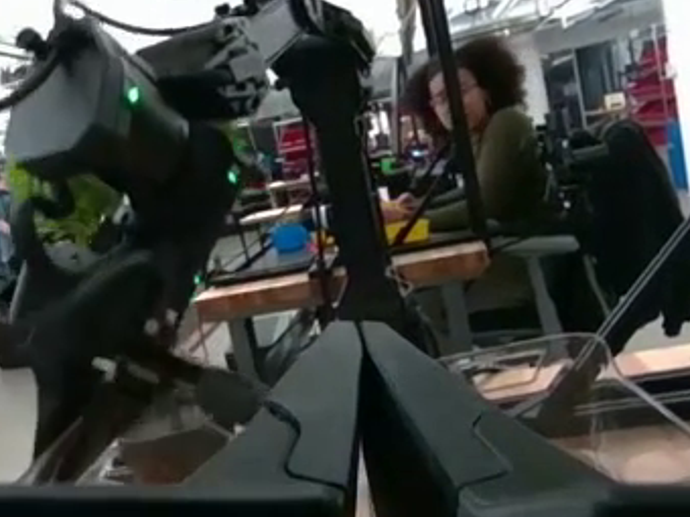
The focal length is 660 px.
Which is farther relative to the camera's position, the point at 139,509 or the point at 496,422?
the point at 496,422

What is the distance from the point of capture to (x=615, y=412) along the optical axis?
64.2cm

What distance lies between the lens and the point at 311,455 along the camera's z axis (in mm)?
63

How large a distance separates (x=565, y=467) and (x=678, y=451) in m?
0.599

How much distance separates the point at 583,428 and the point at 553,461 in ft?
2.065

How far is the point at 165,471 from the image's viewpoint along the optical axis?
1.907ft

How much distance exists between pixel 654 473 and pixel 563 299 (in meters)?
1.322

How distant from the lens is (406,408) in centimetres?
7.6

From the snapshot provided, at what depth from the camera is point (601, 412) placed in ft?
2.117

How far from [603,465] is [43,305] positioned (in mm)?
481

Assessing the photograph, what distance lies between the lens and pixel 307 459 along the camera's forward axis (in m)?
0.063

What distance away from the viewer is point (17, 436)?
10.818 ft

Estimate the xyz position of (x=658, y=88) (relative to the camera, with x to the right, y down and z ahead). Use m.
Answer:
(2.260, -1.236, 4.835)

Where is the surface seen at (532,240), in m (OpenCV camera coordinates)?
(0.494, -0.050, 1.772)

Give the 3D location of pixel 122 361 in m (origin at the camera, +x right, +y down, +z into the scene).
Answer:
(-0.120, 0.056, 0.349)

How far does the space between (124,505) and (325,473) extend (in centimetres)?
2.9

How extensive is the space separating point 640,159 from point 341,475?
1702mm

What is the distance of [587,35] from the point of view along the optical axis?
196.37 inches

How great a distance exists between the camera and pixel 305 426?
7.0cm
